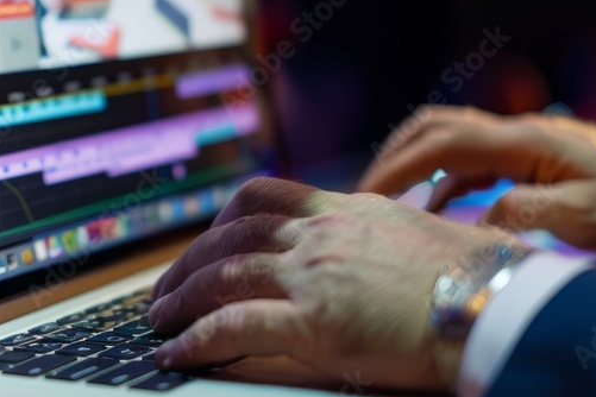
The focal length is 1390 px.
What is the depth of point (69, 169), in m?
0.862
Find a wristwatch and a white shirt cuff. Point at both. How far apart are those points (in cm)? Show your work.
Wristwatch: at (468, 298), depth: about 61.2 cm
White shirt cuff: at (510, 322), depth: about 60.0 cm
Offset in the image plane: about 1.8 cm
Depth offset = 61.2 - 60.0 = 1.2 cm
Total distance = sqrt(offset in the image plane^2 + depth offset^2) = sqrt(1.8^2 + 1.2^2) = 2.2 cm
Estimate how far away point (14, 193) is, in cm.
81.4
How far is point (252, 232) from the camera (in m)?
0.671
